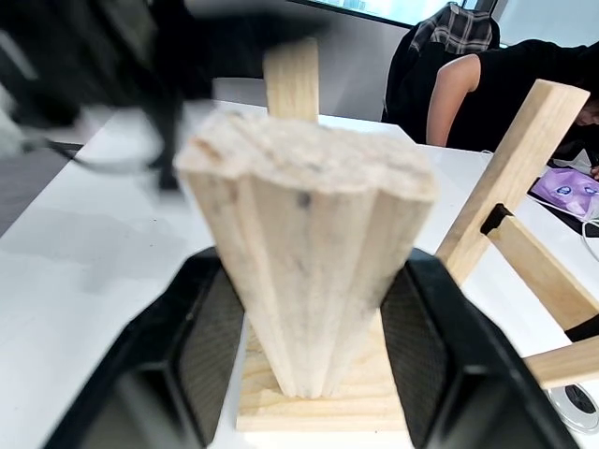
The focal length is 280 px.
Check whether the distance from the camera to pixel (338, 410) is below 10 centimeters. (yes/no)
No
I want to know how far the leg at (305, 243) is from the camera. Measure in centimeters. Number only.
6.3
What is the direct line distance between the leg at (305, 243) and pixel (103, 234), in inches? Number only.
12.7
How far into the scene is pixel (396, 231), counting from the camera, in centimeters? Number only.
6.2
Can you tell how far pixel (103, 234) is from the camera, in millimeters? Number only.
304
